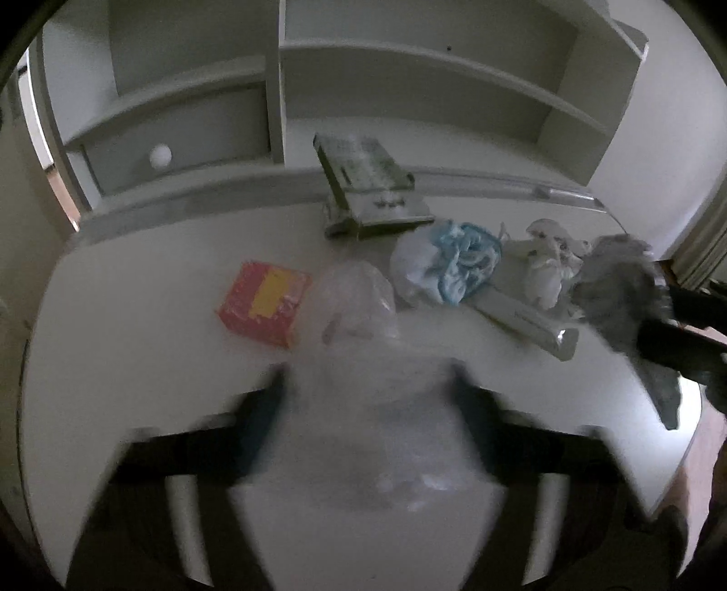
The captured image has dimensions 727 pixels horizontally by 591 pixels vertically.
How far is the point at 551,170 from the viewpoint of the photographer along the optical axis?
0.364 m

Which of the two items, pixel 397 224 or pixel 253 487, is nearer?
pixel 253 487

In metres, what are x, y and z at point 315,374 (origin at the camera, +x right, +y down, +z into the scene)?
(-0.026, 0.042, 0.142)

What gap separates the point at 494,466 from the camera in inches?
2.39

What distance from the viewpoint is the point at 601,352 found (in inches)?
6.80

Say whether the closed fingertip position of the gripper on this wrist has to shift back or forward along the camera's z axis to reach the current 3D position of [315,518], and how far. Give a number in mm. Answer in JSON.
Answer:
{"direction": "back", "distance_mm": 27}

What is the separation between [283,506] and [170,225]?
0.234 meters

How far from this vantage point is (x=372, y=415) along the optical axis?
135mm

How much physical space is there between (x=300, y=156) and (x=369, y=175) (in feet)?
0.431

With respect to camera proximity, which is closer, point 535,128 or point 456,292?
point 456,292

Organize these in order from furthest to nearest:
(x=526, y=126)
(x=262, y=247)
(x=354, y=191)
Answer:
1. (x=526, y=126)
2. (x=262, y=247)
3. (x=354, y=191)

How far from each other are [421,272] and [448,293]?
23 mm

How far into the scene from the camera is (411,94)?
33.8 centimetres

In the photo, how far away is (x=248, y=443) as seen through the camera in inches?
2.62

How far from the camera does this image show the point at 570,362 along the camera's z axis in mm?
166

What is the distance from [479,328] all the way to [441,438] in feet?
0.258

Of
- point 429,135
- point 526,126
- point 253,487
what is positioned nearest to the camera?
point 253,487

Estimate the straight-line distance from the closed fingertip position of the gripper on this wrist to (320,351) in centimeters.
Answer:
2.7

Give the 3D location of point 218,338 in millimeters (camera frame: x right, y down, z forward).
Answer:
(-88, 26, 152)

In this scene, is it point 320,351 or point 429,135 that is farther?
point 429,135

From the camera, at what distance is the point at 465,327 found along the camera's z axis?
17.5 cm

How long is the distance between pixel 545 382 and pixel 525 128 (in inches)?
19.30

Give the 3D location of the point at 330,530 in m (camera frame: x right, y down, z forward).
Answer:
(-0.017, 0.116, 0.101)

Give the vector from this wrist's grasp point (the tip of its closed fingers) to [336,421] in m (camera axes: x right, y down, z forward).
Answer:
(-0.014, 0.030, 0.002)

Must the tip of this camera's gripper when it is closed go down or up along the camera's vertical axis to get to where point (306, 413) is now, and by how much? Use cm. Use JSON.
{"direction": "down", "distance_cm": 2.6}

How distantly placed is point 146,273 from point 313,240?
139 mm

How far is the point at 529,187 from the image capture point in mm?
304
